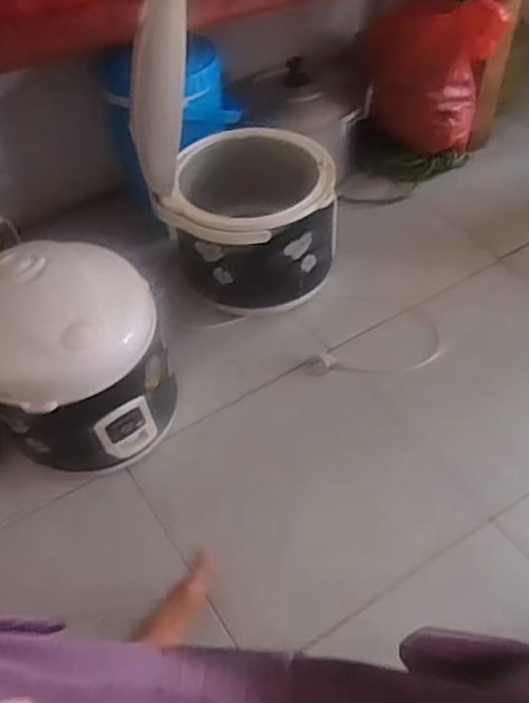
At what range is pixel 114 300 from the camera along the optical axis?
0.846 m

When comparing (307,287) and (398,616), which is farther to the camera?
(307,287)

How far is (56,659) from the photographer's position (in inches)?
20.28

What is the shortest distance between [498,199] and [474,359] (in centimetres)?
47.6

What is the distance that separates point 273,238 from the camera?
3.402 ft

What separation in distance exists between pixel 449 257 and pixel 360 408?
1.533 ft

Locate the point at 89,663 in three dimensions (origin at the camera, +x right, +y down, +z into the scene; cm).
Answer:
(-15.5, 27.8, 54.0)

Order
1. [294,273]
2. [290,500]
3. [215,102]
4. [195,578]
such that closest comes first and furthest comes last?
[195,578] → [290,500] → [294,273] → [215,102]

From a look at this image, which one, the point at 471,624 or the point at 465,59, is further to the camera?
the point at 465,59

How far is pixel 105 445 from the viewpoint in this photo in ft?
2.950

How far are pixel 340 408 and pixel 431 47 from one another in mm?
694

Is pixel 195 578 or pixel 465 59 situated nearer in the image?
pixel 195 578

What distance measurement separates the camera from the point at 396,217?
1393 millimetres

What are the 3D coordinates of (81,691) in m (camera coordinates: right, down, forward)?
(-0.150, 0.279, 0.495)

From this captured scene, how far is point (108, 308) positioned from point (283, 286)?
1.130 feet

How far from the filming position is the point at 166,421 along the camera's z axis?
96.9 cm

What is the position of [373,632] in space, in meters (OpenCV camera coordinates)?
(0.144, 0.371, 0.793)

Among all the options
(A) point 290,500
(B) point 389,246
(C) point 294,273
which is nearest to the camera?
(A) point 290,500

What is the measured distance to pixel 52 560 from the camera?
883mm

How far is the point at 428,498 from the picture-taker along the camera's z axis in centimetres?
91.6

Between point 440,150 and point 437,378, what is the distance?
59.1 centimetres

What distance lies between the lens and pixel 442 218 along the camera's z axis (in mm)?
1376

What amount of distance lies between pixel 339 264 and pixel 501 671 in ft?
3.297
